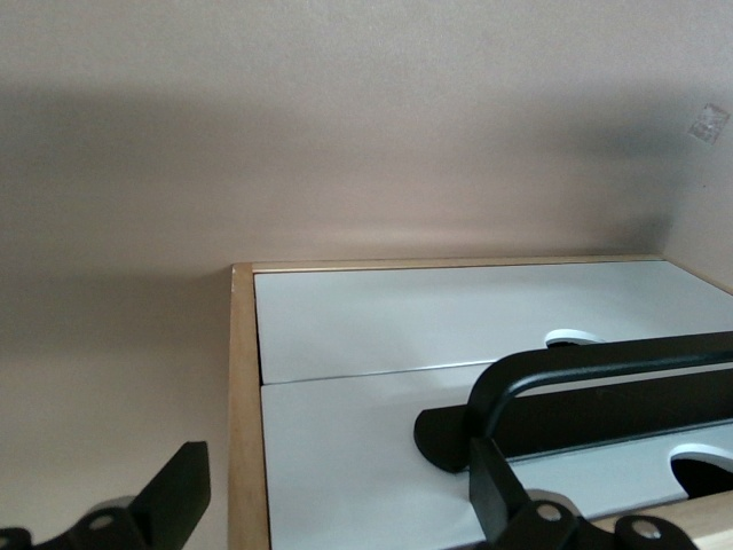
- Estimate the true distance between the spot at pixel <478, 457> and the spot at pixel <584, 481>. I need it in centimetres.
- 4.9 cm
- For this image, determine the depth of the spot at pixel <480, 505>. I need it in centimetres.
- 13.6 cm
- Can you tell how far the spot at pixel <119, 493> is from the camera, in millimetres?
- 341 mm
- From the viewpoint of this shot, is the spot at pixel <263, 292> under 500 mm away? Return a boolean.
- true
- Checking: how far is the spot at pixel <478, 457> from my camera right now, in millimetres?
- 138 mm
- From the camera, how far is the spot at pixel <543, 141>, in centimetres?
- 29.3 cm
